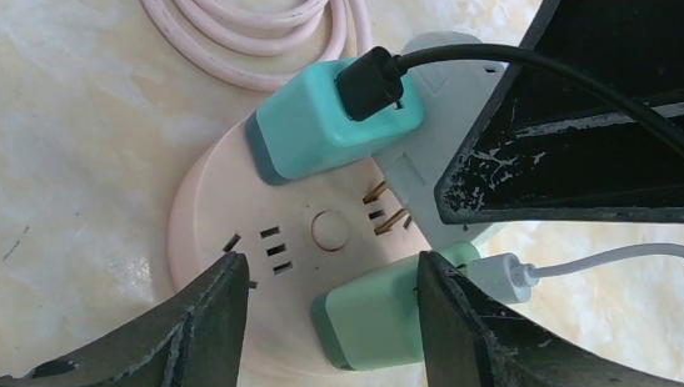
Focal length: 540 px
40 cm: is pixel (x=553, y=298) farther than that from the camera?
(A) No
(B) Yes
(A)
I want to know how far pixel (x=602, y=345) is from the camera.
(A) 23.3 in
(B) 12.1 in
(B)
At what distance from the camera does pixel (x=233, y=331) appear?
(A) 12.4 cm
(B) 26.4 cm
(A)
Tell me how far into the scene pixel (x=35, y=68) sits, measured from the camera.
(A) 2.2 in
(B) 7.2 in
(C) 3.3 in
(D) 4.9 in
(B)
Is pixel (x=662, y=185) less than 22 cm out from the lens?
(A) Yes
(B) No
(A)
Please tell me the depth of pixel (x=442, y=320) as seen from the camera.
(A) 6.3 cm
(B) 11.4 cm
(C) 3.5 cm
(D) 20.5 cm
(B)
